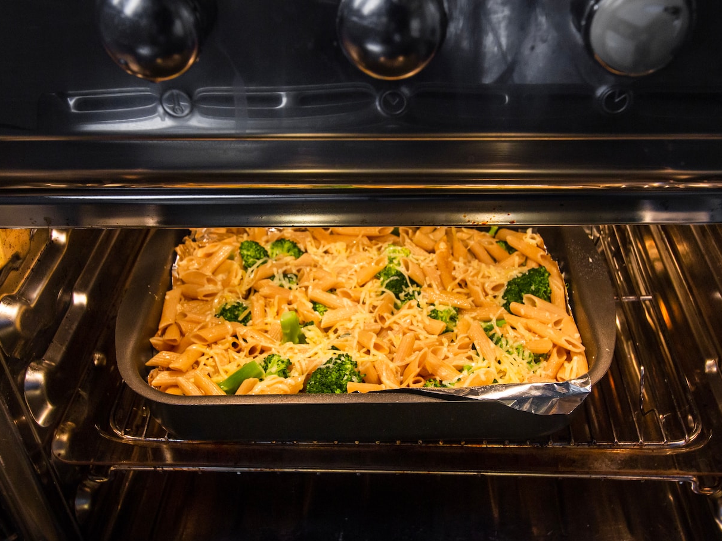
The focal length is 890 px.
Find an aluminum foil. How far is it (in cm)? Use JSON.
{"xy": [524, 395], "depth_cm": 54.0}
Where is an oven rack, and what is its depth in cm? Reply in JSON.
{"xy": [595, 441], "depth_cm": 60.8}
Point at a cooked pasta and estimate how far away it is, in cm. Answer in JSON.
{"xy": [365, 311], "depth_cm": 64.9}
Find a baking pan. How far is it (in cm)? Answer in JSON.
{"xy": [368, 406], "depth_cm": 55.3}
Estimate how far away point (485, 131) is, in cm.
40.9
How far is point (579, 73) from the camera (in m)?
0.395
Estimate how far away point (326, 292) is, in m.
0.665
